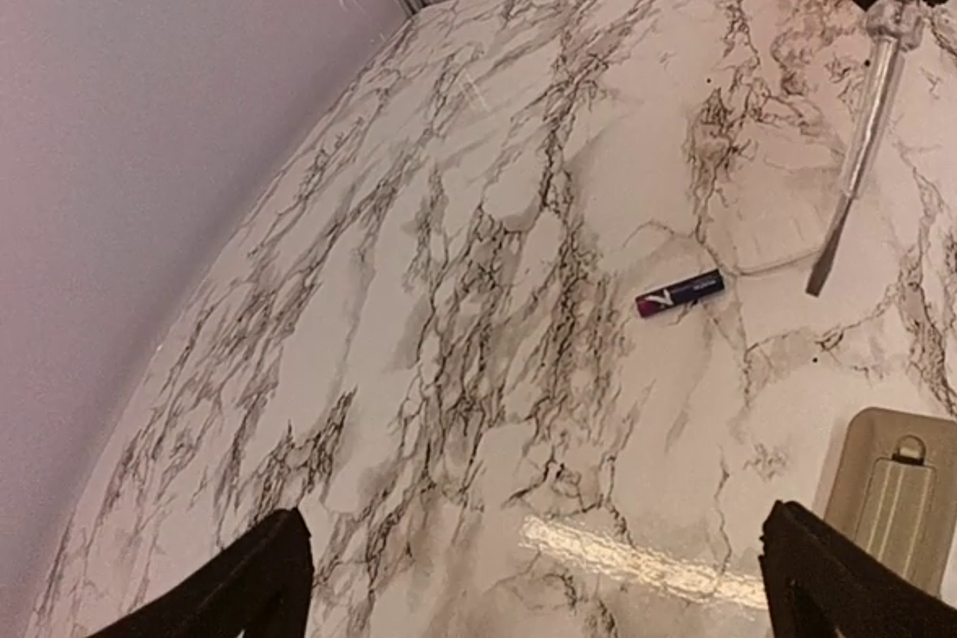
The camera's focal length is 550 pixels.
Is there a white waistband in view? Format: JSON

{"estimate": false}

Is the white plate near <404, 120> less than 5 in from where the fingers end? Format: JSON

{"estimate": null}

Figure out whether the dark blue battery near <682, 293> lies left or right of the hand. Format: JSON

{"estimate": "right"}

